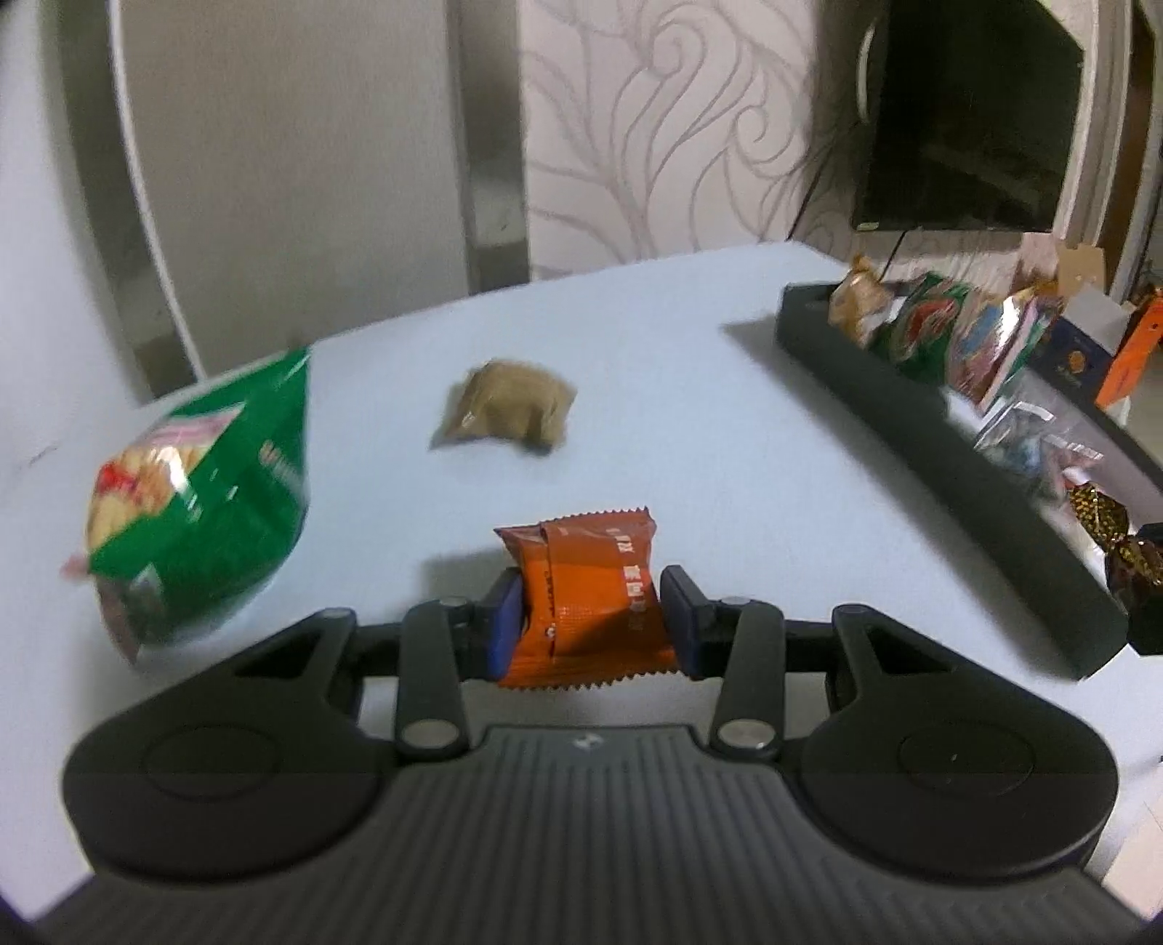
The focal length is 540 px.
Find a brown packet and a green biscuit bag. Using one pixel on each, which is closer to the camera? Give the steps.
Brown packet: pixel (509, 411), depth ≈ 26.1 cm
Green biscuit bag: pixel (196, 495), depth ≈ 14.9 cm
Compare the depths: 14.9 < 26.1
Closer to the camera: green biscuit bag
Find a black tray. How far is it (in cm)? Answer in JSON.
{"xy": [945, 466], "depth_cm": 23.1}
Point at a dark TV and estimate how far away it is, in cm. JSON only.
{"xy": [967, 117], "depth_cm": 56.4}
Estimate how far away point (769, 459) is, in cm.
26.4
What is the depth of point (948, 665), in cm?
6.9
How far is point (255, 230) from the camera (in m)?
0.358
